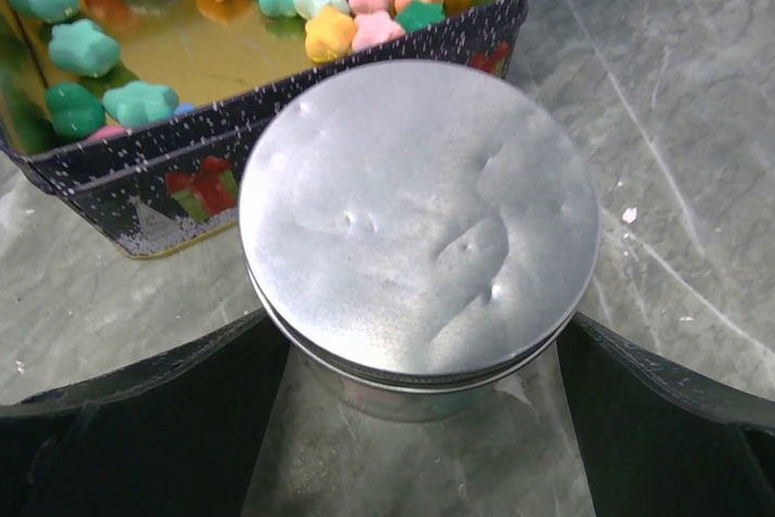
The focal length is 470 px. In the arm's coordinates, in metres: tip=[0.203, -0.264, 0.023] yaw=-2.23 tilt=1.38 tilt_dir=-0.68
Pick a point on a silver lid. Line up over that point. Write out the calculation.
Silver lid: pixel (420, 215)
Where the gripper would land: (421, 316)
Offset right in the picture ≈ -0.005 m
Offset up in the picture ≈ 0.001 m
Picture right, in the arm's axes = (cos(yaw), sin(yaw)) = (cos(-2.23), sin(-2.23)) = (-0.612, -0.790)
Picture up, in the arm's axes = (-sin(yaw), cos(yaw)) = (0.790, -0.612)
Move = offset right × picture right + offset up × picture up = -0.005 × (-0.612, -0.790) + 0.001 × (0.790, -0.612) = (0.004, 0.003) m
Target = tip + move = (0.203, -0.264) + (0.004, 0.003) = (0.207, -0.261) m
Distance to move = √(0.004² + 0.003²) = 0.005 m
Lined up to begin with (within 0.02 m)? 0.005 < 0.02, so yes
